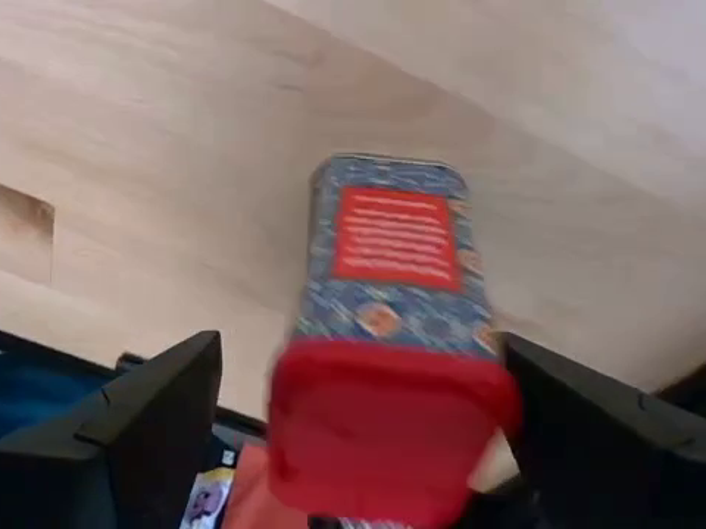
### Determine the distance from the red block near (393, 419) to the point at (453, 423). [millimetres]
11 mm

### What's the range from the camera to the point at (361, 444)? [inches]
3.9 in

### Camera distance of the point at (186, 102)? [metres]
0.138 m

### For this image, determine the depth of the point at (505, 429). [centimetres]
9.3 cm

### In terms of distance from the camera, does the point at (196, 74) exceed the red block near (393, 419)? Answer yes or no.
Yes

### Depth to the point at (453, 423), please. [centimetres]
9.2 cm

